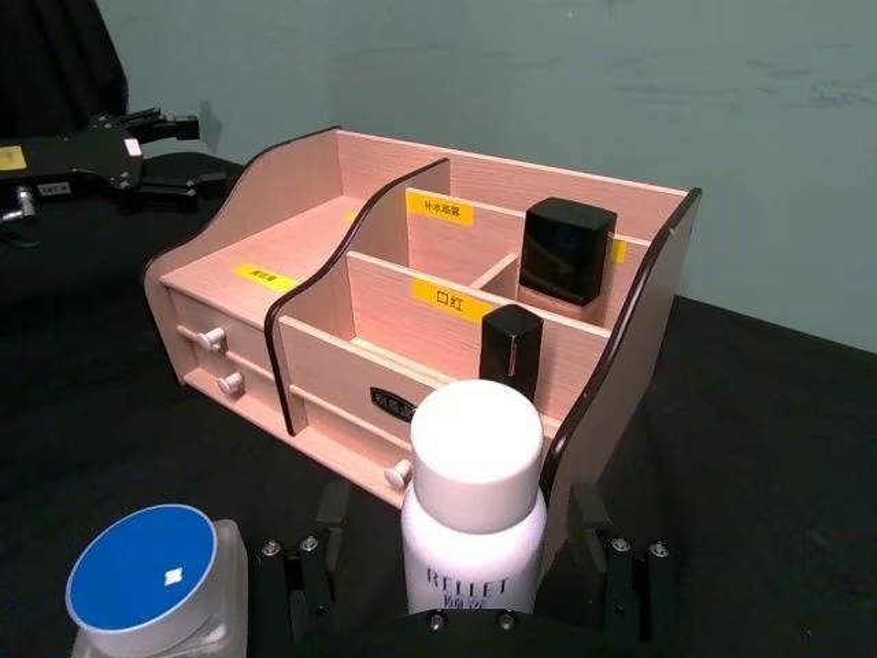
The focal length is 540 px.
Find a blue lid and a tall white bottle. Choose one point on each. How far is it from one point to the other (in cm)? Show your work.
Blue lid: pixel (144, 565), depth ≈ 20.9 cm
Tall white bottle: pixel (473, 507), depth ≈ 13.6 cm
Difference across the image ≈ 13.2 cm
Depth difference = 20.9 - 13.6 = 7.3 cm
Straight-line distance = √(difference across the image² + depth difference²) = √(13.2² + 7.3²) = 15.1 cm
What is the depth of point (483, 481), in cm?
13.1
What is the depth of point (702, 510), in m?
0.284
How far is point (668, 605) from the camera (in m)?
0.121
